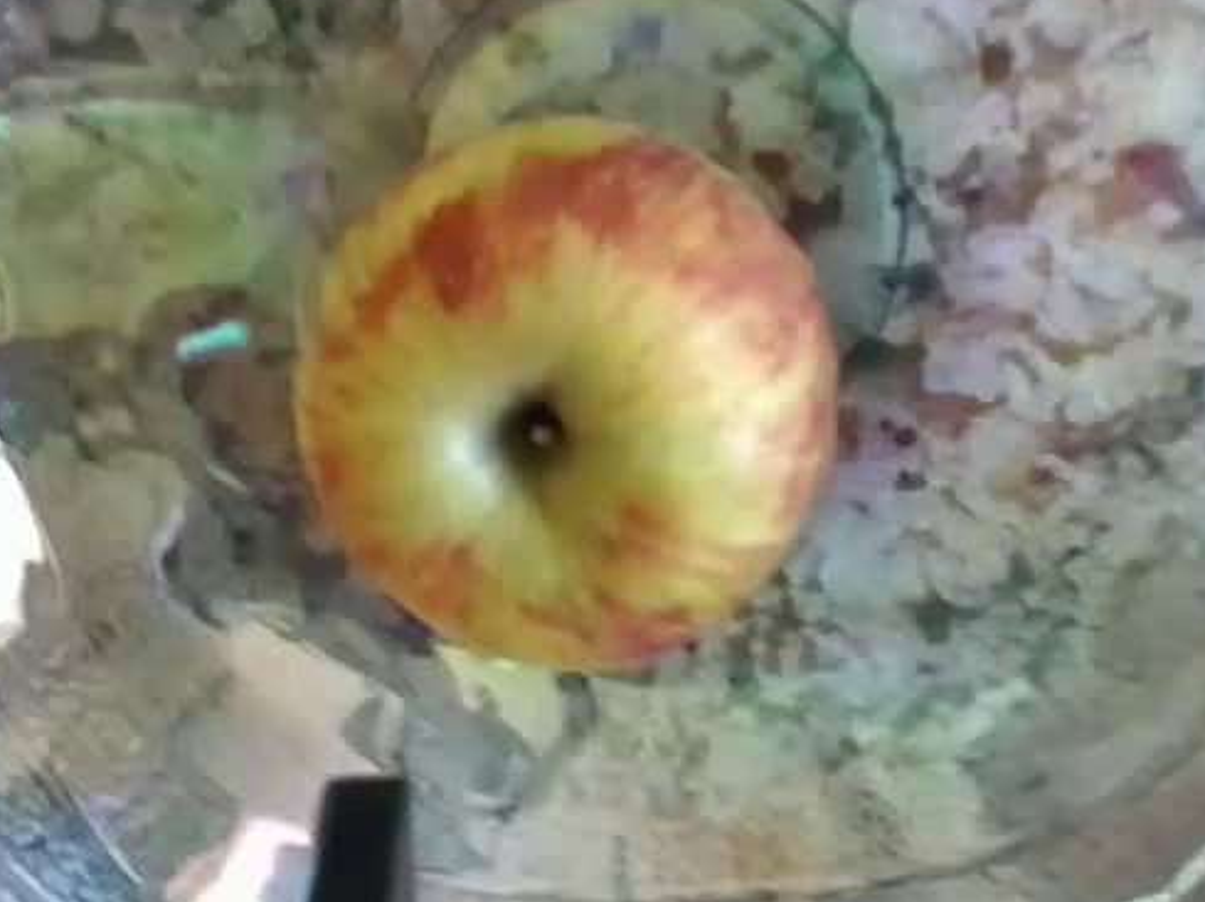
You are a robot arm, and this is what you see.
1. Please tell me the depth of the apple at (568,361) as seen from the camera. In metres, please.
0.251 metres
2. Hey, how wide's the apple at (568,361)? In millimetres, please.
77 millimetres
